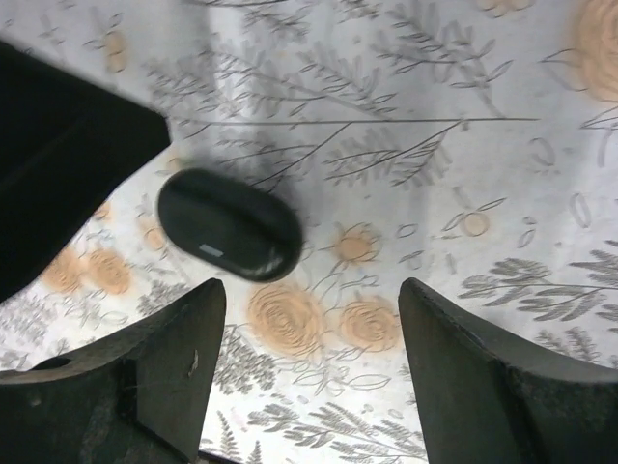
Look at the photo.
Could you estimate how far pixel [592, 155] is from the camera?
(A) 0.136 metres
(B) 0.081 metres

A

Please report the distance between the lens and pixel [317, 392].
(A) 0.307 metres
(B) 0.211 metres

B

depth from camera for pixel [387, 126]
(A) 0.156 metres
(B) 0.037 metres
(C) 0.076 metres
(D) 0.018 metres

A

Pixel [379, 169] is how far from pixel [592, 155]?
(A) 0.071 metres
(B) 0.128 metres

A

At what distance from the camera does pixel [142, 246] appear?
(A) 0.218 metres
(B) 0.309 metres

A

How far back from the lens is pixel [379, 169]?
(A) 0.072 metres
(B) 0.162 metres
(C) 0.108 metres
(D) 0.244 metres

B

